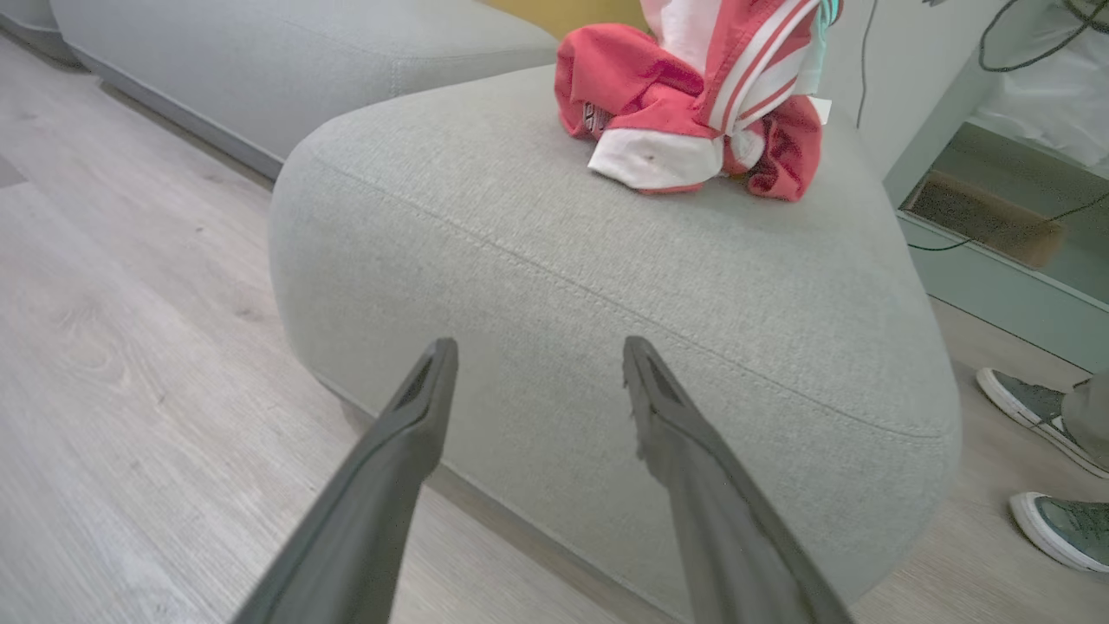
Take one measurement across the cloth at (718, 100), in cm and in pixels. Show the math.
Real span: about 17.7 cm
Edge pixels: (558, 100), (807, 100)
Apparent span = 807 - 558 = 249 px
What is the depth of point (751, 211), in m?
0.322
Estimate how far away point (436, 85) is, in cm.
61.9
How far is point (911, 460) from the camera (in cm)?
22.8
